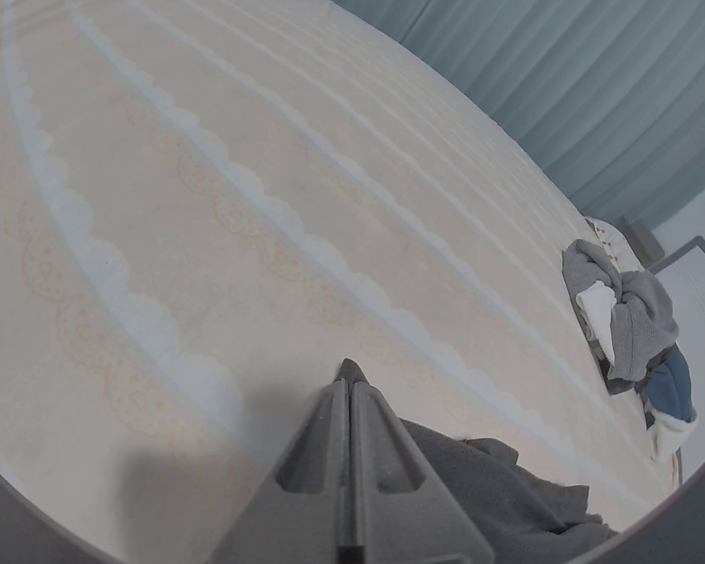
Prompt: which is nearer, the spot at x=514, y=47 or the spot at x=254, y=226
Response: the spot at x=254, y=226

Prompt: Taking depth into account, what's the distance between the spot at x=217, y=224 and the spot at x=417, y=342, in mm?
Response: 109 millimetres

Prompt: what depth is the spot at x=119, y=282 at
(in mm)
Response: 76 millimetres

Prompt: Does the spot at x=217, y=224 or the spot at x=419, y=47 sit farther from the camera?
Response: the spot at x=419, y=47

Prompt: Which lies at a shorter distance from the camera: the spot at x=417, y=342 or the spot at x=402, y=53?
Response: the spot at x=417, y=342

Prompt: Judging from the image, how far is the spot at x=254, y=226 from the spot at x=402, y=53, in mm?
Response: 912 millimetres

